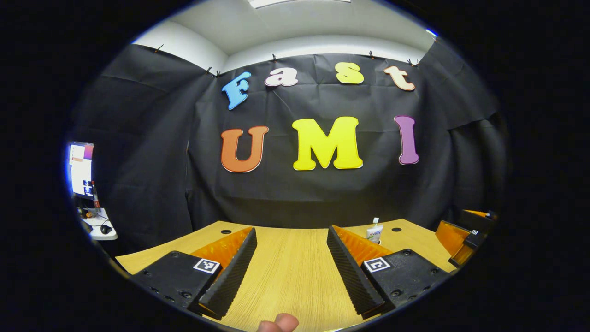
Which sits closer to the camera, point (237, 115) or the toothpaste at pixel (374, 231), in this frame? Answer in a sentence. The toothpaste at pixel (374, 231) is closer.
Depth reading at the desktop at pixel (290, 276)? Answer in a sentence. It's about 30.3 cm away.
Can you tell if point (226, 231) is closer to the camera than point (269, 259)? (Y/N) N
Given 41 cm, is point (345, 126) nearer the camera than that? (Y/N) N
